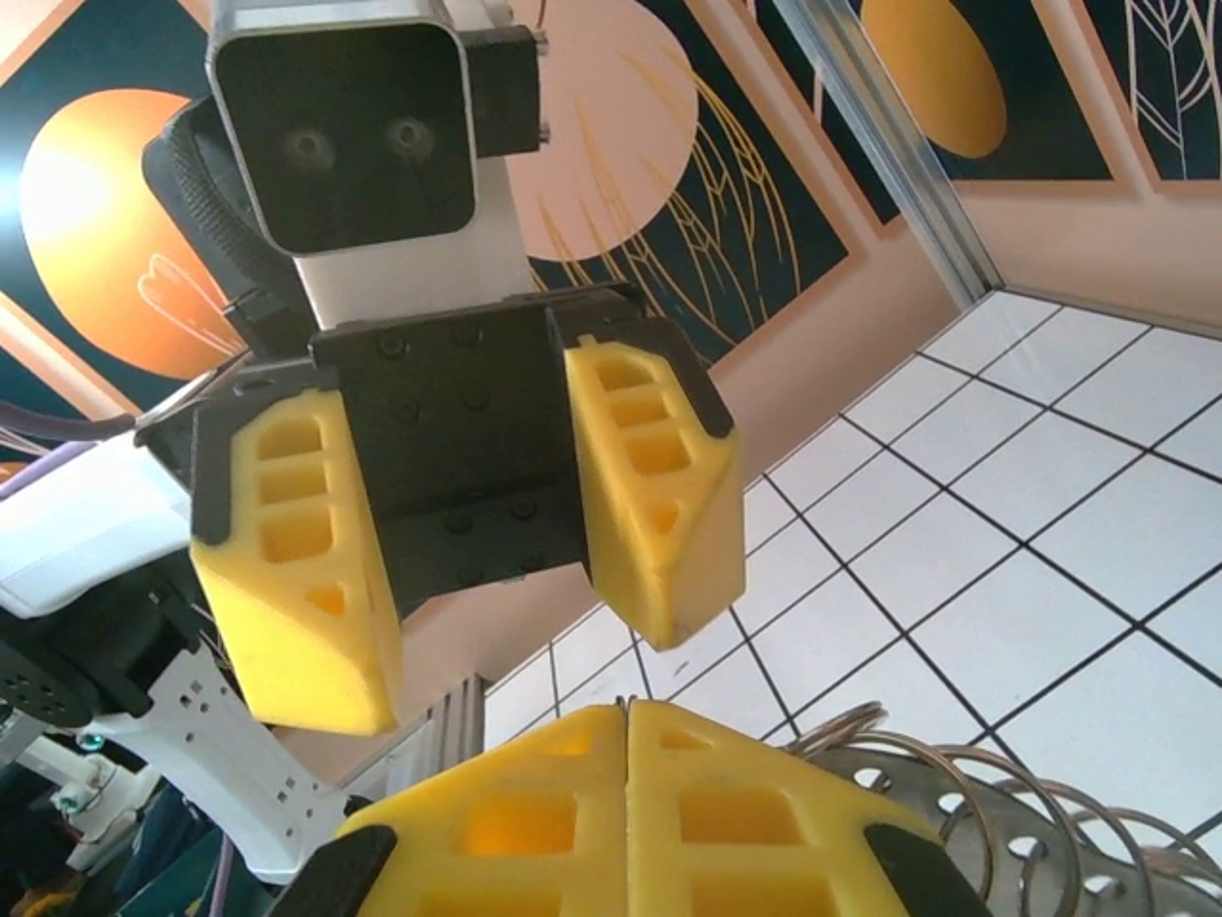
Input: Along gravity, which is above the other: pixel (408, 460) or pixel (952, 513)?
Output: Of pixel (408, 460) and pixel (952, 513), pixel (408, 460) is higher.
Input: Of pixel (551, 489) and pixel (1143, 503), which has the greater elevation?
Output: The one that's higher is pixel (551, 489).
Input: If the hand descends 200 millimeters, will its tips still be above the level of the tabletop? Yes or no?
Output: yes
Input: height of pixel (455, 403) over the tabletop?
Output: Relative to the tabletop, the height of pixel (455, 403) is 366 millimeters.
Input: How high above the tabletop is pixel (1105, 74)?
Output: Measured up from the tabletop, pixel (1105, 74) is at 195 millimeters.
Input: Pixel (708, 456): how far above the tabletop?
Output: Relative to the tabletop, the height of pixel (708, 456) is 338 millimeters.
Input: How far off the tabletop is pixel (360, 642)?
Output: Pixel (360, 642) is 362 millimeters above the tabletop.
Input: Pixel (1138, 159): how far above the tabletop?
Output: Measured up from the tabletop, pixel (1138, 159) is at 131 millimeters.
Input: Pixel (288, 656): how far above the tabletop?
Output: Pixel (288, 656) is 366 millimeters above the tabletop.
